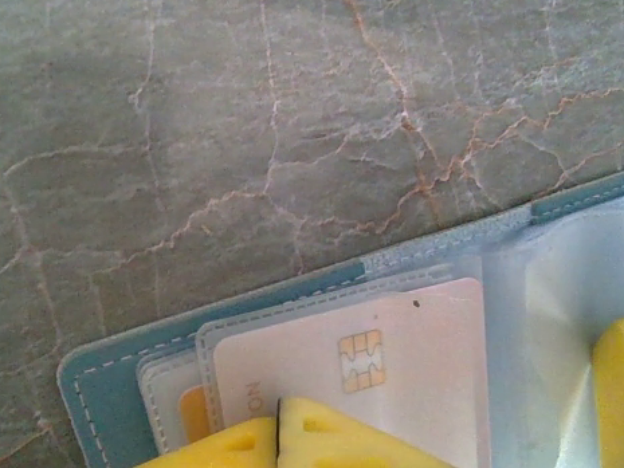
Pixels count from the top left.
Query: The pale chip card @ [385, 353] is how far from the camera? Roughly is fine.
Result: About 4 inches
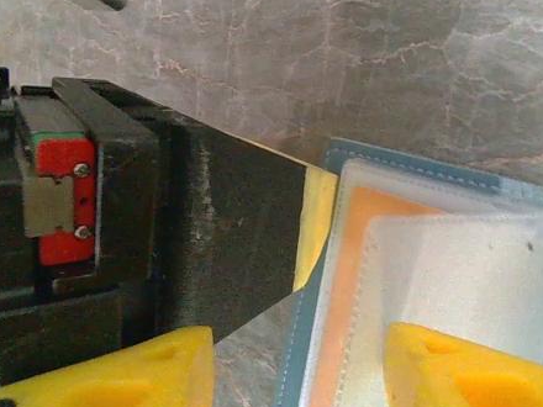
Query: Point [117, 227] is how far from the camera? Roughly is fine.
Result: About 3 inches
